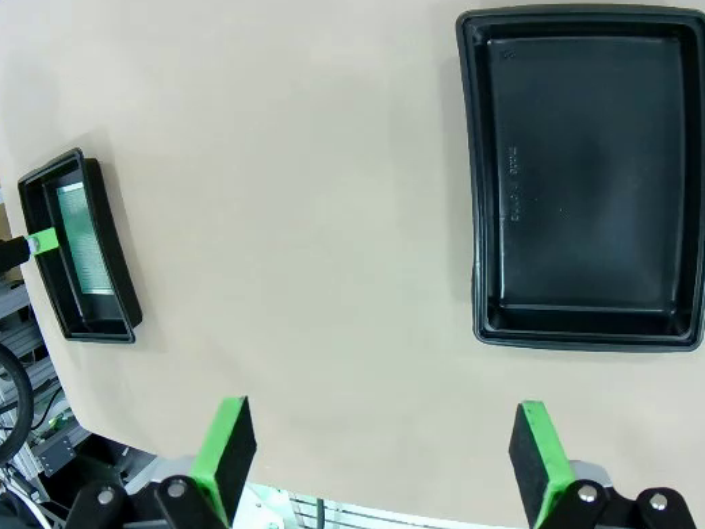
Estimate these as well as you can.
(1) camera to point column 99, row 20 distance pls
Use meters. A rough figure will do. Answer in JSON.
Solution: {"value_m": 0.36}
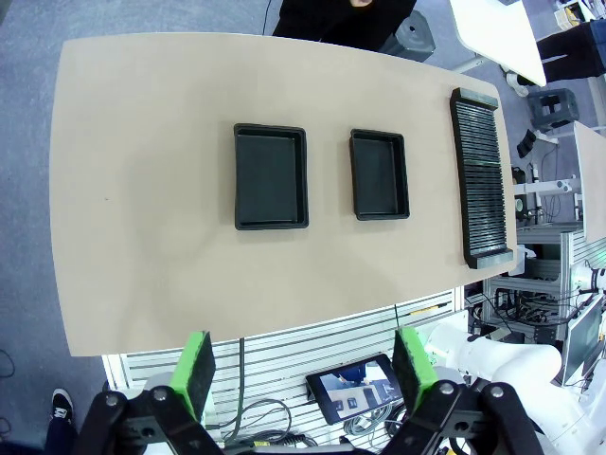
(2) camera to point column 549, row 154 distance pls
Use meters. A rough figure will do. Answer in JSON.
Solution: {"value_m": 2.61}
